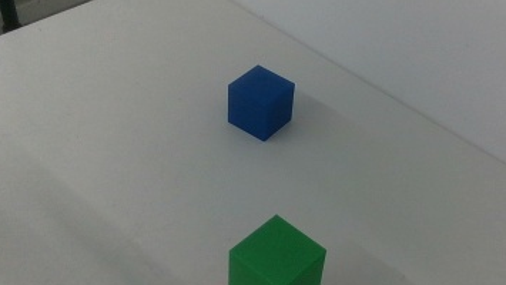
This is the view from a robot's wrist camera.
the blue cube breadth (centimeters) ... 8
